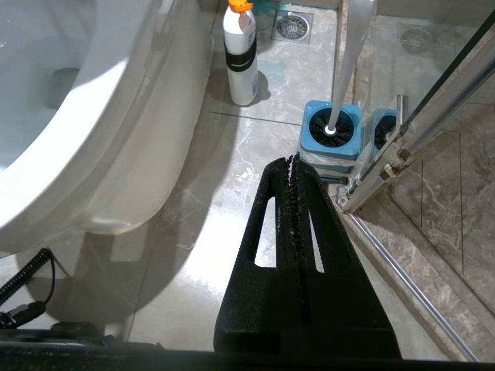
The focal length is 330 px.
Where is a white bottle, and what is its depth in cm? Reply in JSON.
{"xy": [239, 26], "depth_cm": 53.1}
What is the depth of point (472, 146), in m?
0.685
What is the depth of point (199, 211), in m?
0.682
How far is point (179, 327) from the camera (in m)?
0.618
